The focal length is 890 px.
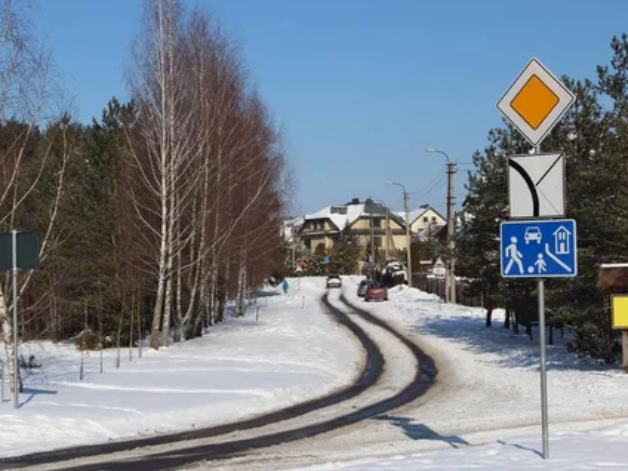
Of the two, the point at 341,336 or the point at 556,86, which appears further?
the point at 341,336

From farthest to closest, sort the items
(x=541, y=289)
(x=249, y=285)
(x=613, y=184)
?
(x=249, y=285), (x=613, y=184), (x=541, y=289)

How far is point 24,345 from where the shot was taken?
3757cm

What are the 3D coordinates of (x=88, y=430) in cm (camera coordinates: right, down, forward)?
(-376, 324, 1461)

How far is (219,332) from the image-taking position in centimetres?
3767

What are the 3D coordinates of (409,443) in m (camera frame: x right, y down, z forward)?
(1.37, 3.00, 12.81)

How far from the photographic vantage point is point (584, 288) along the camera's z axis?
79.8 feet

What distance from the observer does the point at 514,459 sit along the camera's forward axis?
10.1 metres

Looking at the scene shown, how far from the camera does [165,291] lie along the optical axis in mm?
32820

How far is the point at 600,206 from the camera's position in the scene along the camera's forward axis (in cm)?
2327

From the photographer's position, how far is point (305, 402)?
19.3 metres

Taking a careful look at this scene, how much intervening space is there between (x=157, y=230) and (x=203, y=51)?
6643 millimetres

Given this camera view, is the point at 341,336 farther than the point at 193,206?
Yes

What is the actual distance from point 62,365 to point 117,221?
937 centimetres

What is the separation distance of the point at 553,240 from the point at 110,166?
31.1m

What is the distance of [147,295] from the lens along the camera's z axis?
36.0 meters

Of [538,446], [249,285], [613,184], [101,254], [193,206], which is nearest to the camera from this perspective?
[538,446]

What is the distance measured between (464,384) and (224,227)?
14307mm

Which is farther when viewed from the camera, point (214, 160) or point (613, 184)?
point (214, 160)

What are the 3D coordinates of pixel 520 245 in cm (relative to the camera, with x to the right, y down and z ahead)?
(223, 10, 967)

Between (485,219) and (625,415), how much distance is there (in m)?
16.8

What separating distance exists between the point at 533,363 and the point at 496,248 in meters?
7.36

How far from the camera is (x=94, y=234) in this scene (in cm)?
3659
